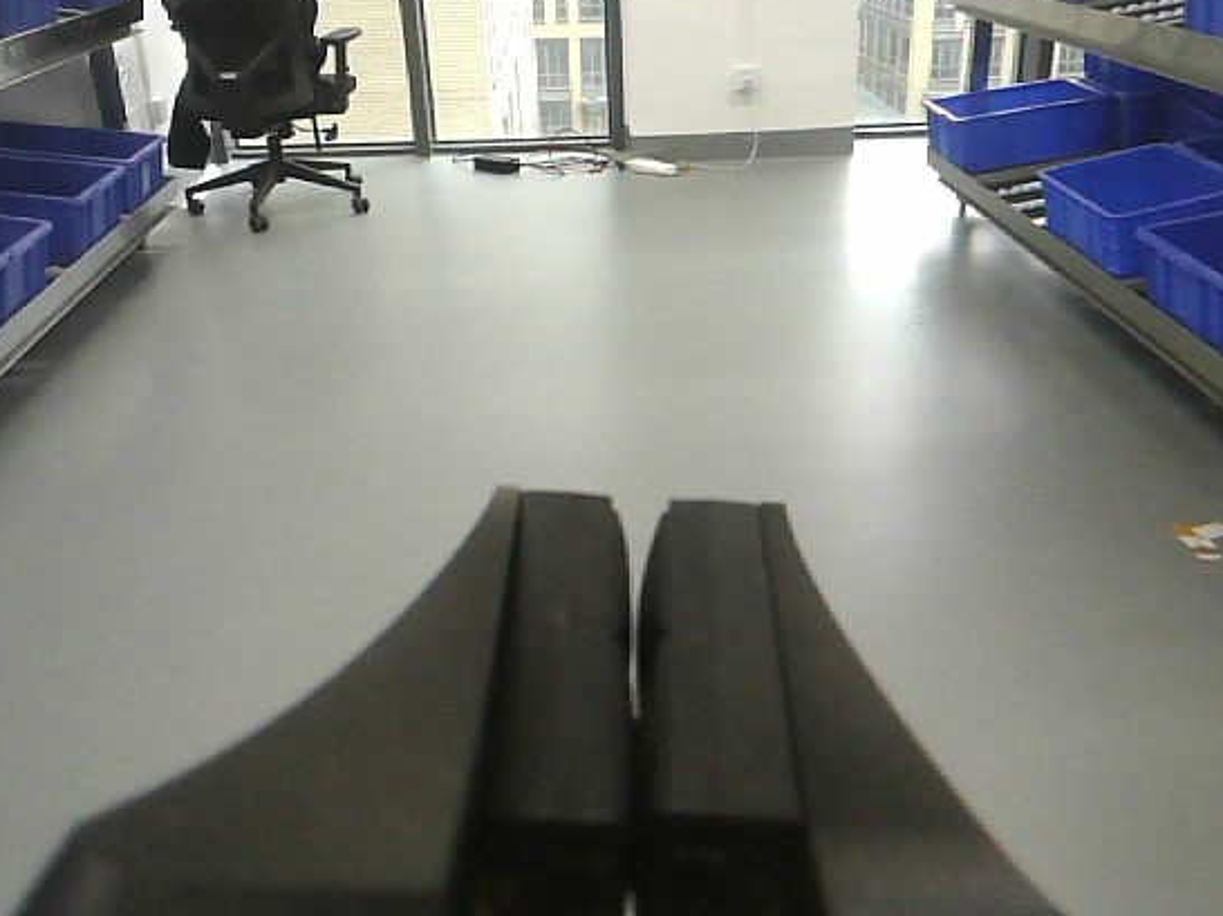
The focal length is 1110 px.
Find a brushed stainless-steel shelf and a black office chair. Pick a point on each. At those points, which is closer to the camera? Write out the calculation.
Brushed stainless-steel shelf: pixel (1152, 41), depth ≈ 215.5 cm
Black office chair: pixel (258, 43), depth ≈ 359.2 cm
Compare the depths: 215.5 < 359.2
Answer: brushed stainless-steel shelf
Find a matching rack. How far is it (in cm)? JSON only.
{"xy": [10, 48], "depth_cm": 240.3}
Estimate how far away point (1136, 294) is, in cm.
229.4
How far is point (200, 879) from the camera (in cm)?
6.0
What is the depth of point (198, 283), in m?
3.16
